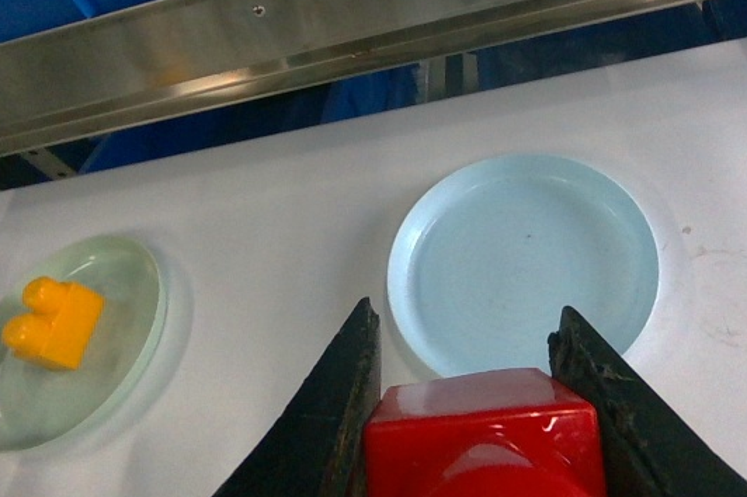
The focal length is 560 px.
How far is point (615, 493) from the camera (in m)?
0.07
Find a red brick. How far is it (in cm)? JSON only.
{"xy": [487, 449], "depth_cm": 7.0}
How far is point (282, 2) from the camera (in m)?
0.39
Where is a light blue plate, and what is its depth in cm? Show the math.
Position in the image: (524, 257)
Opposite edges: (387, 269), (657, 258)
Size in pixels = √((657 − 387)² + (269 − 258)²) = 270 px
True size ≈ 18.2 cm
Distance from the camera = focal length × true size / size in pixels = 560 × 18.2 / 270 = 37.7 cm
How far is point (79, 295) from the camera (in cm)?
46.0
